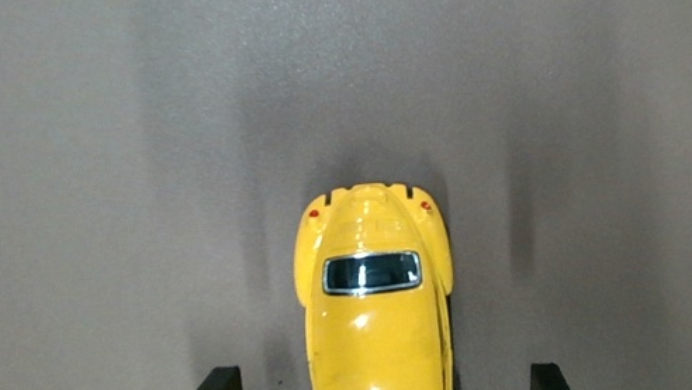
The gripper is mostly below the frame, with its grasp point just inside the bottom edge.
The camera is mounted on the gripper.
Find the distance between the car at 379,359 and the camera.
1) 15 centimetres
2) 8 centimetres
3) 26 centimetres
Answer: 1
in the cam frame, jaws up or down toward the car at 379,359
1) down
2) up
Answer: 2
